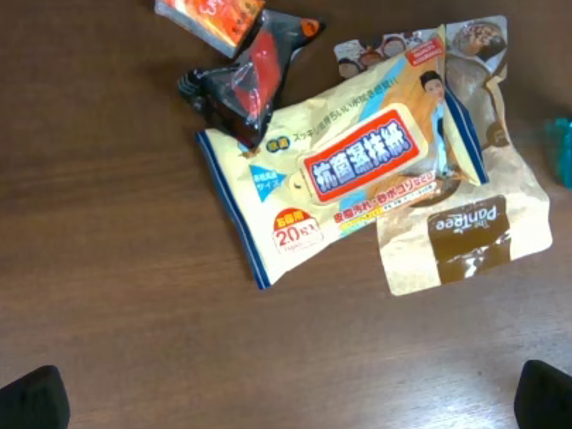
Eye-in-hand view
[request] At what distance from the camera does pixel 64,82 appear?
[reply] Somewhere near 36.9 centimeters.
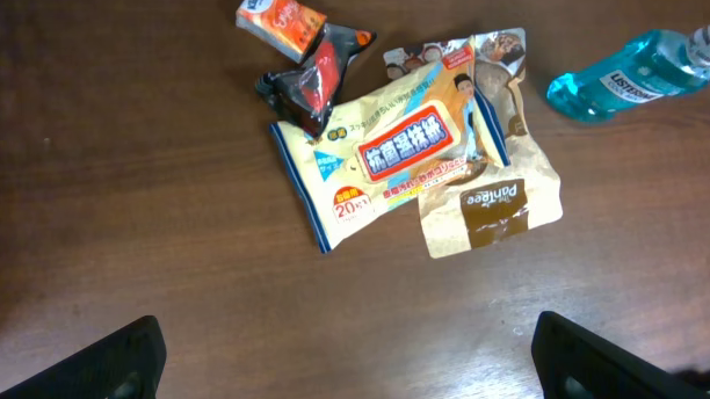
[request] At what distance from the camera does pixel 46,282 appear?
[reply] Somewhere near 32.7 centimeters.
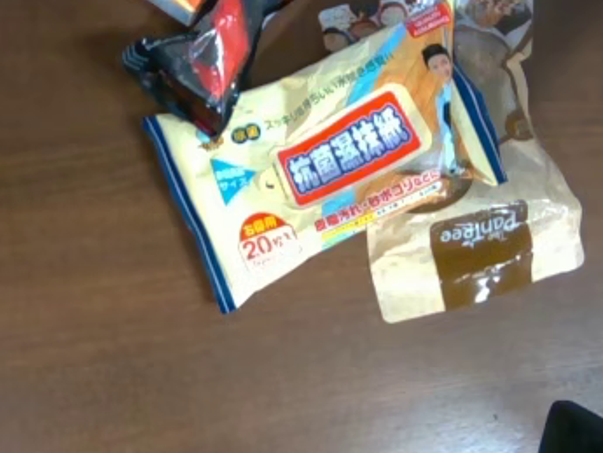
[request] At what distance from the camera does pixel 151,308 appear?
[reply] Somewhere near 36.7 centimeters.
